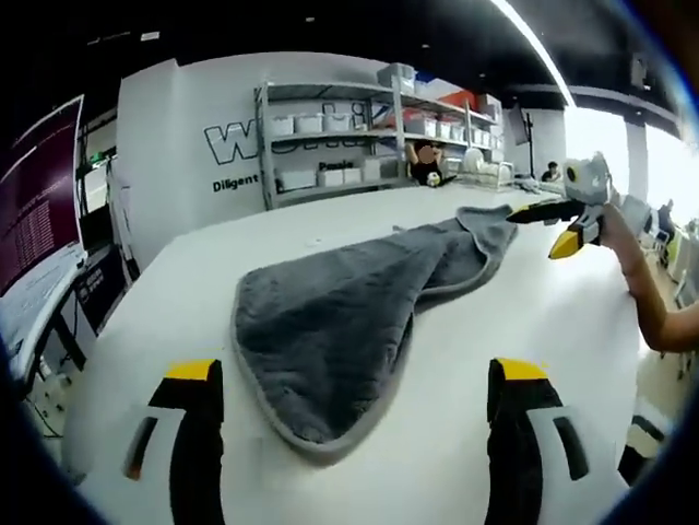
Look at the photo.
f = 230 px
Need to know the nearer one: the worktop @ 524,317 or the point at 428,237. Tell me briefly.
The worktop @ 524,317, it seems.
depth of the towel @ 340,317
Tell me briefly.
Roughly 8.7 inches.
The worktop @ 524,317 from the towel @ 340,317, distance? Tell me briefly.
Looks like 8.1 inches.
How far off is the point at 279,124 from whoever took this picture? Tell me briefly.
The camera is 73.9 inches from the point at 279,124.
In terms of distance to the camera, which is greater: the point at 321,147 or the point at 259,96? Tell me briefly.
I think the point at 321,147.
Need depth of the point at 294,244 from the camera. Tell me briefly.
It's roughly 19.5 inches from the lens.
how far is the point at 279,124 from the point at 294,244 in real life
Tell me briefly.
Straight line: 78.2 inches.
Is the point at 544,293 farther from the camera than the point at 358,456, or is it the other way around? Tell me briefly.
The point at 544,293 is the farther one.
